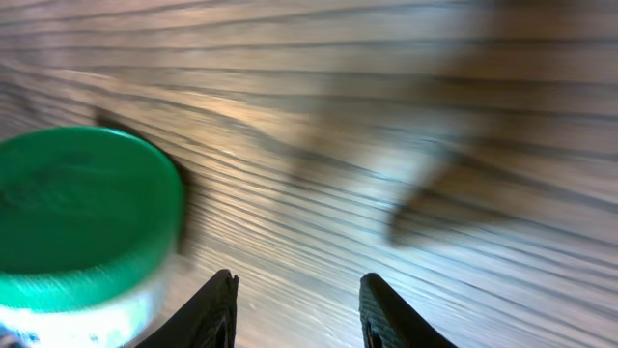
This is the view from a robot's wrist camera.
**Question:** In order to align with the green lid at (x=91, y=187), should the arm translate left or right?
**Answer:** left

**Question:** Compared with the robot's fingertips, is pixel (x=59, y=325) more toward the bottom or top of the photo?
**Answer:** bottom

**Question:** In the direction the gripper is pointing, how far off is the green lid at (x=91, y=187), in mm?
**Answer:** 22

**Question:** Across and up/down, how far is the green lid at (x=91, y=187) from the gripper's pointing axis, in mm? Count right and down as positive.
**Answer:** (-74, -22)

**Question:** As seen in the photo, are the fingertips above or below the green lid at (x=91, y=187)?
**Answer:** below

